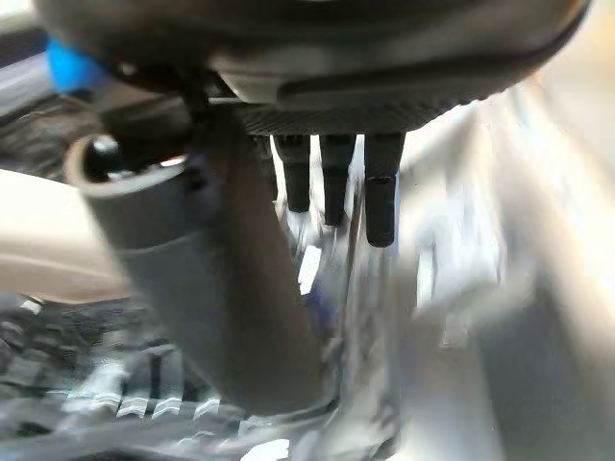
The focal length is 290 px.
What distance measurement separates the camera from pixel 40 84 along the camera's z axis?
8.23 inches

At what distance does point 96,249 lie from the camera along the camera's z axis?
0.522 ft

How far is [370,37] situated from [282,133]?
0.101 feet

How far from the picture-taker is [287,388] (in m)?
0.104

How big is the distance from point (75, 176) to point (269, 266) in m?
0.042

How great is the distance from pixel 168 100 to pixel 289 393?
0.101 meters

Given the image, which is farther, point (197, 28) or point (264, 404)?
point (264, 404)

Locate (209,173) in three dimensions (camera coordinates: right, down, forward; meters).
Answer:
(-0.017, -0.012, 0.052)

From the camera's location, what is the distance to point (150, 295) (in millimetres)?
66

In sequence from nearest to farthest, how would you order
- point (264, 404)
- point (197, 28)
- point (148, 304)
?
point (197, 28), point (148, 304), point (264, 404)

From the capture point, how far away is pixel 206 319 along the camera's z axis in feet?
0.228

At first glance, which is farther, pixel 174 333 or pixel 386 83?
pixel 174 333

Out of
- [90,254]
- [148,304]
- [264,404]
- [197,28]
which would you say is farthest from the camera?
[90,254]

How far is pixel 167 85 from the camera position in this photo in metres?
0.046

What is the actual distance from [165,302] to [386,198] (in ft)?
0.320

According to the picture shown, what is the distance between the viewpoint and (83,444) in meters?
0.159

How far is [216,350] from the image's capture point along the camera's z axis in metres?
0.077

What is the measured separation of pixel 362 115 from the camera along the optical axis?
6.3 centimetres

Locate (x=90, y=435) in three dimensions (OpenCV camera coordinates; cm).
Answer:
(-12.0, 10.9, 16.1)

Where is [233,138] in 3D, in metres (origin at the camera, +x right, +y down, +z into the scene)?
(-0.013, -0.019, 0.054)

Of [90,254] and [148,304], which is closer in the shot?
[148,304]
